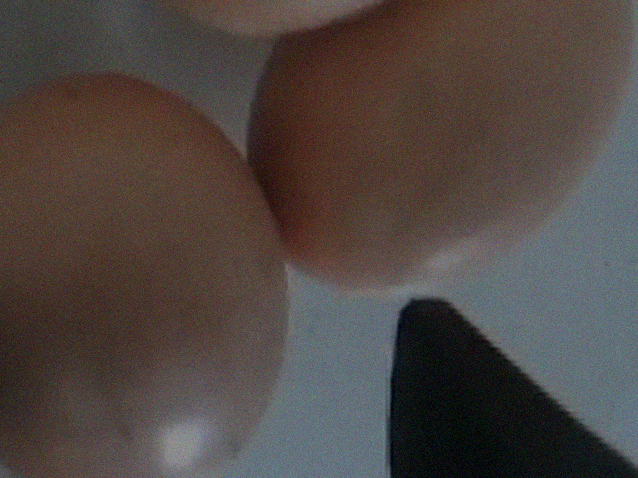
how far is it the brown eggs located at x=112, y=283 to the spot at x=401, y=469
3.4 centimetres
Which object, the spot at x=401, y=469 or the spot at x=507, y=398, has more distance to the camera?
the spot at x=401, y=469
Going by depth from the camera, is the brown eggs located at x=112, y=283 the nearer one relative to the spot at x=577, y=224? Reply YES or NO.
YES
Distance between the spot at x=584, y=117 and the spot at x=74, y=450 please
7.1 centimetres
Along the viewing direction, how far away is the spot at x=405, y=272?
14.6 centimetres
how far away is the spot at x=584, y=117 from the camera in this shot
14.5 centimetres
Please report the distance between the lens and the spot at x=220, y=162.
13.6 centimetres
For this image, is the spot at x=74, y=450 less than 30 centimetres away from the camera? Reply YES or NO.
YES
